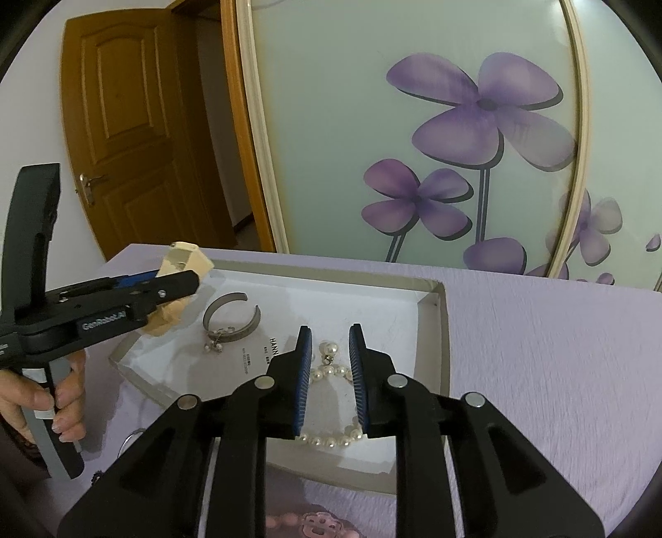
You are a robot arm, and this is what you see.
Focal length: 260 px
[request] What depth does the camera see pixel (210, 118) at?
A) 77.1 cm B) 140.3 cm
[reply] B)
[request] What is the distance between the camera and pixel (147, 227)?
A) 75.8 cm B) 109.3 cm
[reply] B)
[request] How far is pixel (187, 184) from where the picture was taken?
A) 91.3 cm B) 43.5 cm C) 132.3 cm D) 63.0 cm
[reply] C)
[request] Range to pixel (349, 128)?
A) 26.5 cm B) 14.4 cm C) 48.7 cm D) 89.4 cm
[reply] C)
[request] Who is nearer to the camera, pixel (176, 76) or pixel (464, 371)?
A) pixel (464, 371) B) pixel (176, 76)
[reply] A)
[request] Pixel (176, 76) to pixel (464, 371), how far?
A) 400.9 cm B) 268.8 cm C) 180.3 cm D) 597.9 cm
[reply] C)
